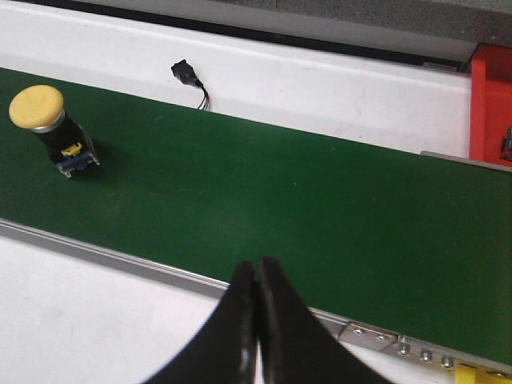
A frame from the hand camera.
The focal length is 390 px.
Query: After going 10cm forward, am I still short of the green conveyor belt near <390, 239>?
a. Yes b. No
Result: a
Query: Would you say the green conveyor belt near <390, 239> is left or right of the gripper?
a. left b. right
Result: b
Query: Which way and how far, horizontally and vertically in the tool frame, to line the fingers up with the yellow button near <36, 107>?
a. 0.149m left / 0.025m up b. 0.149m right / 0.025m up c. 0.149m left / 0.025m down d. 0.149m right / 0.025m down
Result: a
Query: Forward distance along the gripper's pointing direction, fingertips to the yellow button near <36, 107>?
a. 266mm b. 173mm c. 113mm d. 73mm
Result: b
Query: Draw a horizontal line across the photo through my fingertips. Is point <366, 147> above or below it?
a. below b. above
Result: b
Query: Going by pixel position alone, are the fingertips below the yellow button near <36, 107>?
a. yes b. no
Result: a
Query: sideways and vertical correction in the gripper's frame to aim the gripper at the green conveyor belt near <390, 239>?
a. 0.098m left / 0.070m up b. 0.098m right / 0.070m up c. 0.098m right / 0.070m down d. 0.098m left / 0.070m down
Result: c
